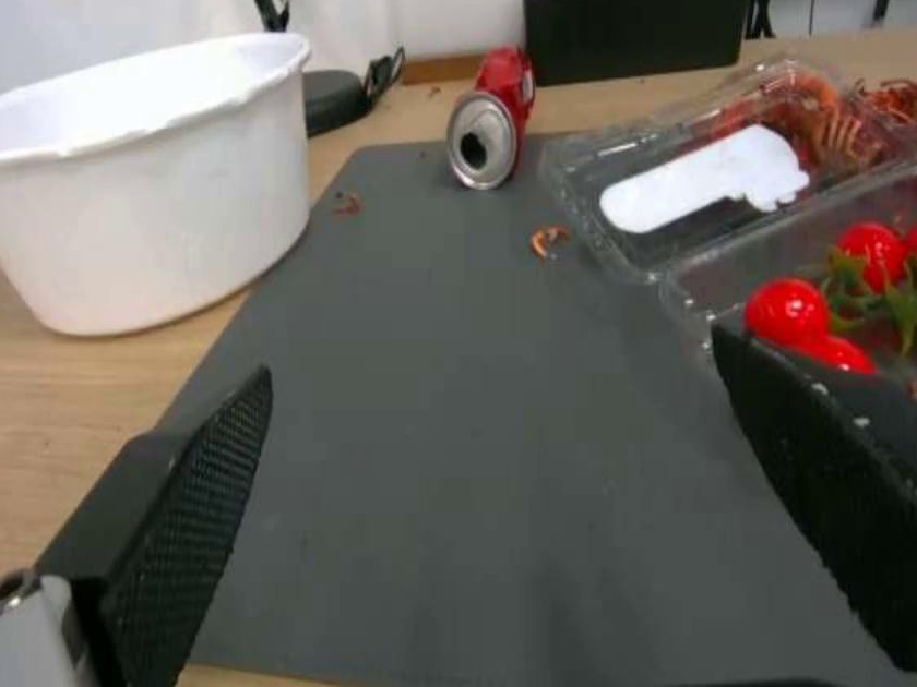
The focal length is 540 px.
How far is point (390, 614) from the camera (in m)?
0.17
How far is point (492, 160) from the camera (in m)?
0.39
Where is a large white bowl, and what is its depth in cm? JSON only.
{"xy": [133, 188], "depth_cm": 26.5}
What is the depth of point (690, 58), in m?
0.57
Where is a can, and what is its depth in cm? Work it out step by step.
Location: (489, 117)
Endpoints: (455, 108), (525, 125)
Apparent size = √((525 - 455)² + (125 - 108)²) = 72 px
True size ≈ 5.4 cm
Distance from the camera = focal length × true size / apparent size = 540 × 5.4 / 72 = 40.5 cm
